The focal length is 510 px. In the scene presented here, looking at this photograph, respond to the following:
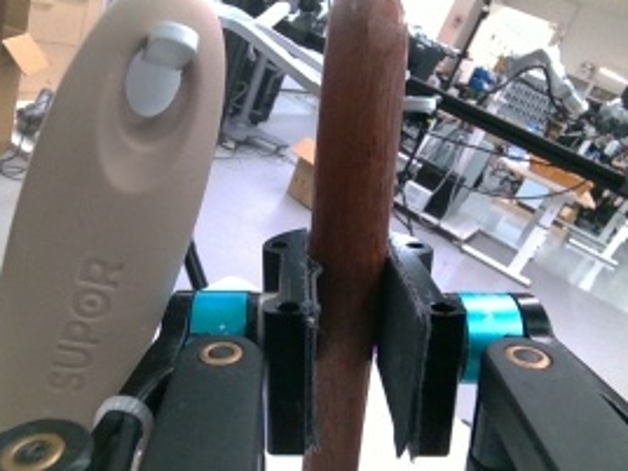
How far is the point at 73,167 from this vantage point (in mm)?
81

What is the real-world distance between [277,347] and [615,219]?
6.214 metres

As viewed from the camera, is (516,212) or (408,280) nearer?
(408,280)

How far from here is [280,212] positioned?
113.30 inches

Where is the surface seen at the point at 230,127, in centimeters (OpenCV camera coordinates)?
(-61.3, -78.9, 373.2)

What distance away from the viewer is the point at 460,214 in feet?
13.533

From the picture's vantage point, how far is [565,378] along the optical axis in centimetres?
6.7

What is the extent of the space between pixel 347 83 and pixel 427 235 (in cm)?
356.1

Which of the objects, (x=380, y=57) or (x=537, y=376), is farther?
(x=380, y=57)

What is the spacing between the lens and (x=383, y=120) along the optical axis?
92mm

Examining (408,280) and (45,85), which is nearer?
(408,280)

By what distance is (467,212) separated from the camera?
14.182 ft

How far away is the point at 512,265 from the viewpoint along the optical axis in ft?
11.657

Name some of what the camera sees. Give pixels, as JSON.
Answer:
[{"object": "beige SUPOR utensil", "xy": [101, 205]}]

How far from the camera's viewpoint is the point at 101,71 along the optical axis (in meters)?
0.077

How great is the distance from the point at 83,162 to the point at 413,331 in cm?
5.9

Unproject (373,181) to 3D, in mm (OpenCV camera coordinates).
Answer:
(11, -10, 94)

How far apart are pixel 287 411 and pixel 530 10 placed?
622.2 cm
